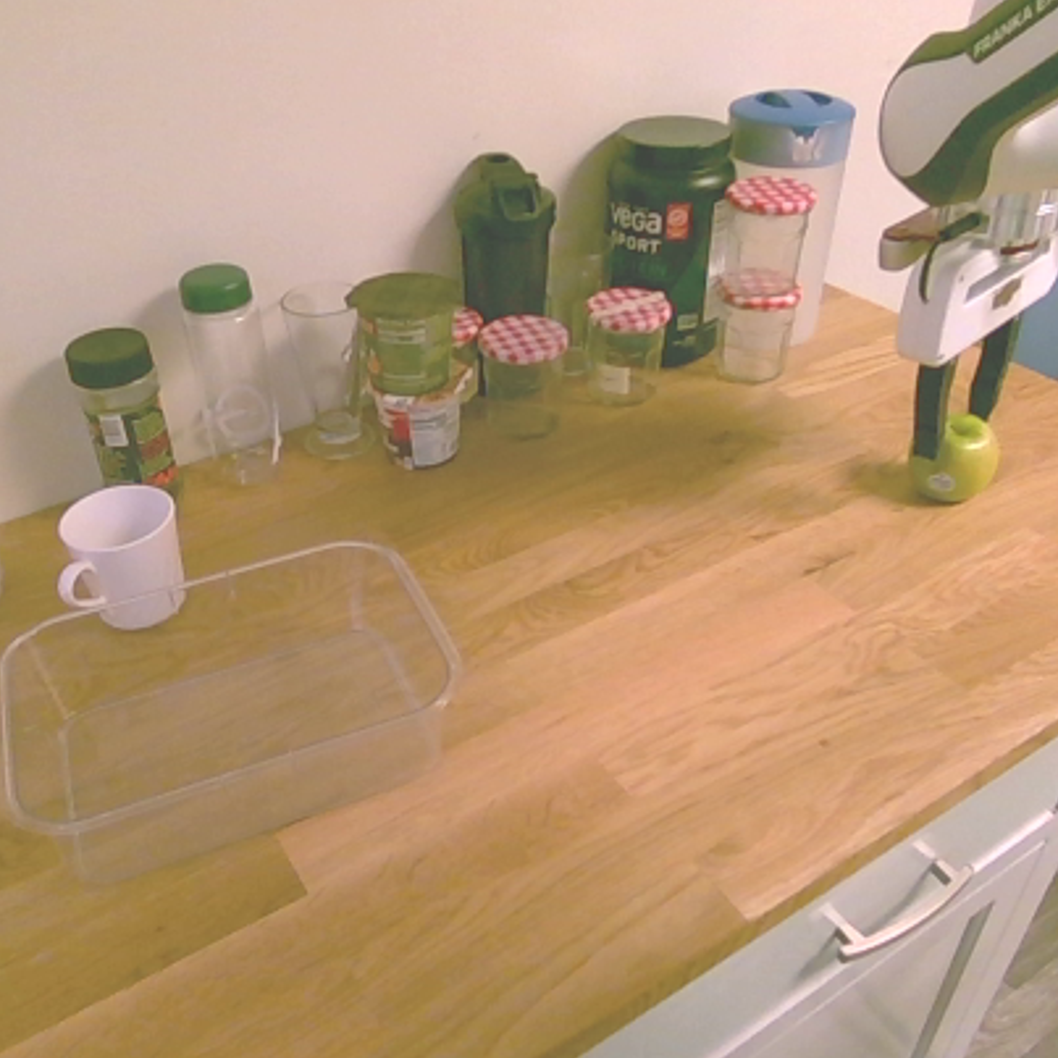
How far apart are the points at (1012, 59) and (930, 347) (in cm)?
22.7
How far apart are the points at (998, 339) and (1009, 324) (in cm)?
1.6
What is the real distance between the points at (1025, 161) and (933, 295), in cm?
12.5
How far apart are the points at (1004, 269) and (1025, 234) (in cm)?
4.3
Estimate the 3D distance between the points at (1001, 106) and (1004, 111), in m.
0.003
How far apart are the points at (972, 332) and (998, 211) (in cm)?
8.5
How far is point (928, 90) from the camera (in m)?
0.59
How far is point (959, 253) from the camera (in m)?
0.71
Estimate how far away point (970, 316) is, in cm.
73.9
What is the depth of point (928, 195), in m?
0.63
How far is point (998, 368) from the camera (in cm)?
83.9
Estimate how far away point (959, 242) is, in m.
0.72
